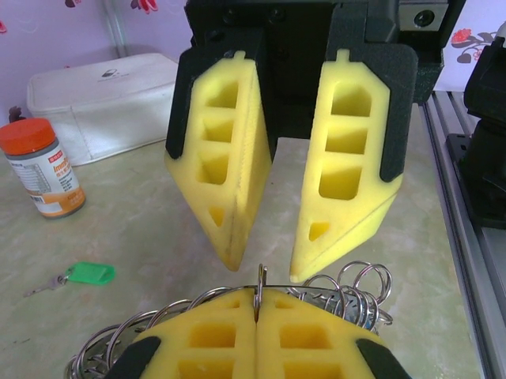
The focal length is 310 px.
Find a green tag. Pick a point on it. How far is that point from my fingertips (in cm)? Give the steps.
Where the fingertips would meet: pixel (256, 286), depth ≈ 9.5 cm
Green tag: pixel (97, 274), depth ≈ 29.4 cm
Ahead = object depth − fingertip depth = 29.4 − 9.5 = 19.9 cm
Right of the fingertips ≈ -14.9 cm
Down from the fingertips ≈ 5.1 cm
Straight-line distance = √(ahead² + right² + down²) = √(19.9² + (-14.9)² + 5.1²) = 25.4 cm
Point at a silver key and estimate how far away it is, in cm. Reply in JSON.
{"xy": [58, 280], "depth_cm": 29.4}
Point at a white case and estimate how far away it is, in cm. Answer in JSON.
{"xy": [106, 108], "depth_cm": 45.0}
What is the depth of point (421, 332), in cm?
23.3
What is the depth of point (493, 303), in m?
0.253
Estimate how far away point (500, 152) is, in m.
0.335
